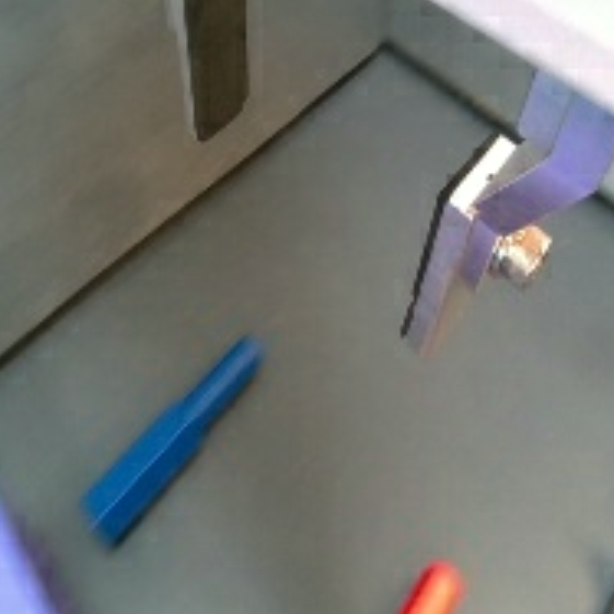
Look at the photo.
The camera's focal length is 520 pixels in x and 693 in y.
How far into the scene is the spot at pixel (57, 14), counting from the camera in centimeters? 27.4 centimetres
The spot at pixel (549, 132) is less than 6 centimetres from camera, true? True or false? False
Which lies at a shorter distance from the camera: the spot at pixel (67, 510) or the spot at pixel (44, 326)? The spot at pixel (67, 510)
Estimate the distance between the camera and the spot at pixel (490, 257). I need it in centimeters. 11.5 centimetres
